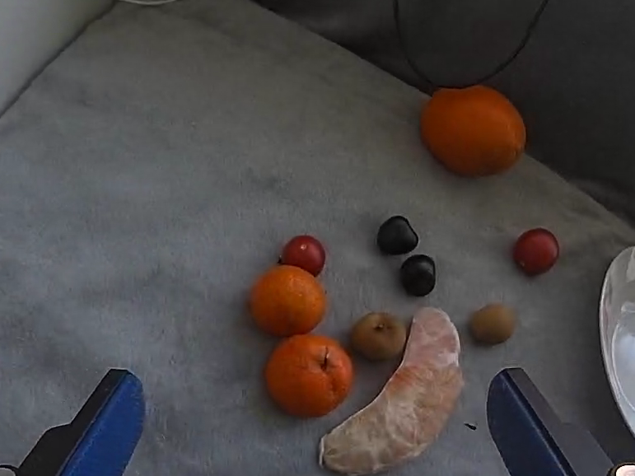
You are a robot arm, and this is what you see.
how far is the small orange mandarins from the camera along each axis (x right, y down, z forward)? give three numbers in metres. [-0.014, 0.032, 0.239]
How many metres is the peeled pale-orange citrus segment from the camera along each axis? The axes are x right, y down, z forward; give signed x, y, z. [0.039, 0.086, 0.237]
